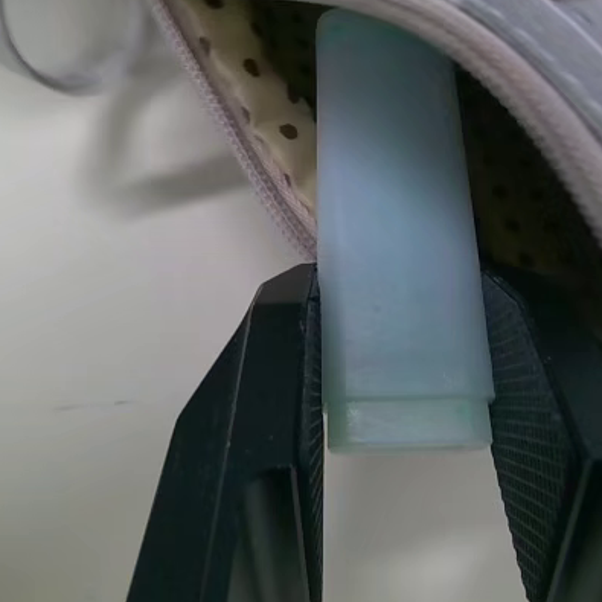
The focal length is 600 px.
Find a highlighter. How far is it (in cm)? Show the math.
Position in the image: (398, 226)
Edges: (317, 233), (474, 226)
Size in pixels = √((474 − 317)² + (233 − 226)²) = 157 px
Actual size ≈ 2.2 cm
Depth = focal length × actual size ÷ size in pixels = 600 × 2.2 ÷ 157 = 8.4 cm
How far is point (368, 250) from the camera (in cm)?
8.3
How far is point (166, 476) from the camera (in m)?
0.059
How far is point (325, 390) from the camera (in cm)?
7.8
